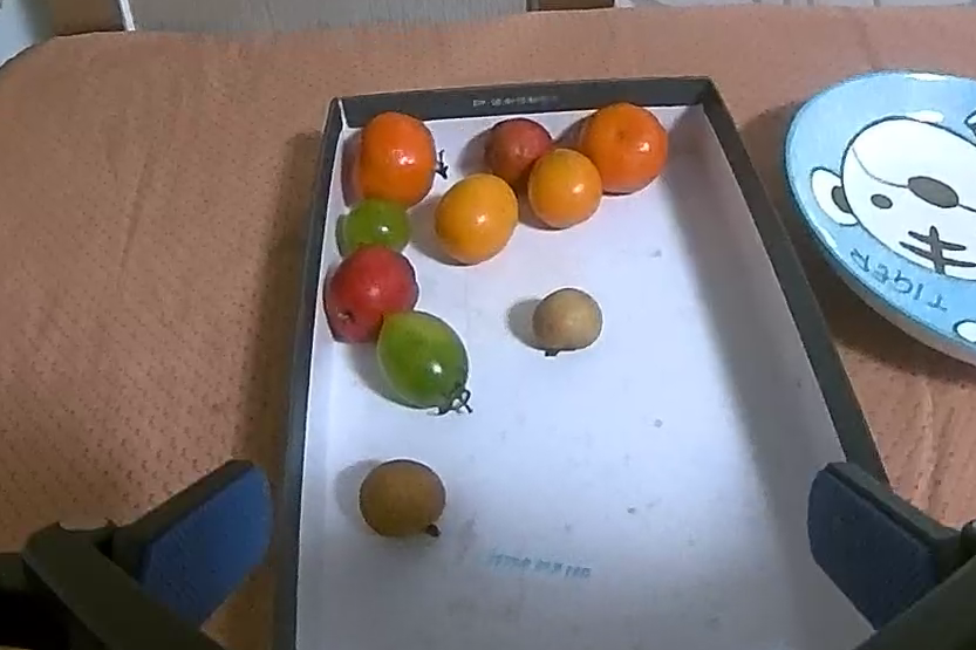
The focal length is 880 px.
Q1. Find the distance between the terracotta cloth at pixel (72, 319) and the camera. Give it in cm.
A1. 33.7 centimetres

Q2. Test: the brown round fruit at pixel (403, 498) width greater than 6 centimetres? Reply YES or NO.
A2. NO

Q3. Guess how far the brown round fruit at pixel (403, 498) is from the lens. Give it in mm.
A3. 263 millimetres

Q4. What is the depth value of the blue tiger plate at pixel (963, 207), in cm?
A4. 39.4 centimetres

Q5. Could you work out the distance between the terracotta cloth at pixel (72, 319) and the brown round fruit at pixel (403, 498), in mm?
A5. 182 millimetres

